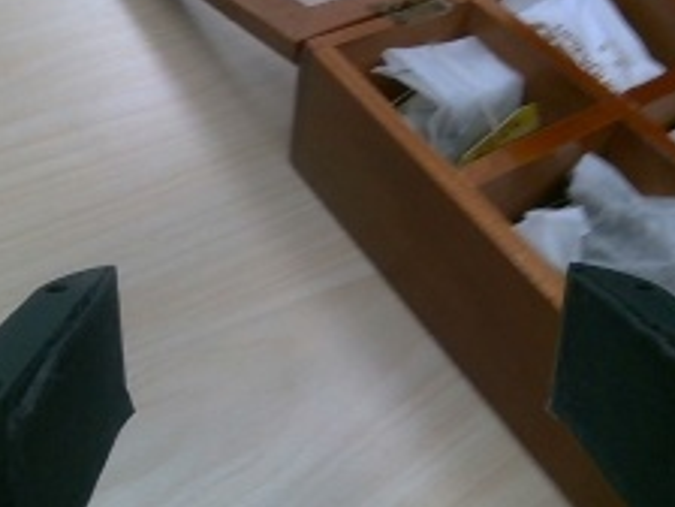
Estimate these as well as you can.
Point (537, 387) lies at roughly 0.165m from the camera.
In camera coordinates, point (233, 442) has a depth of 0.171m.
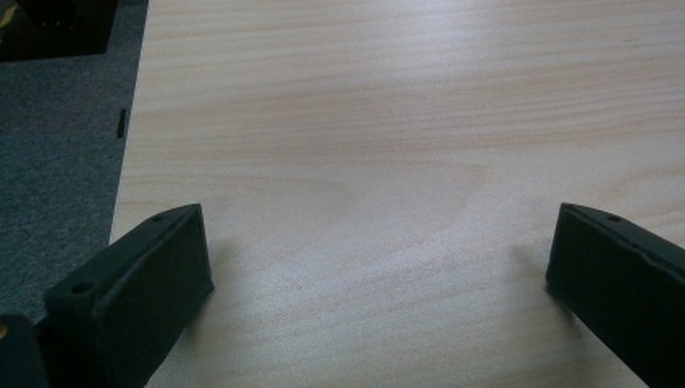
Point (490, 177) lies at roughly 0.113m from the camera.
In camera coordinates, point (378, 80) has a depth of 0.130m.
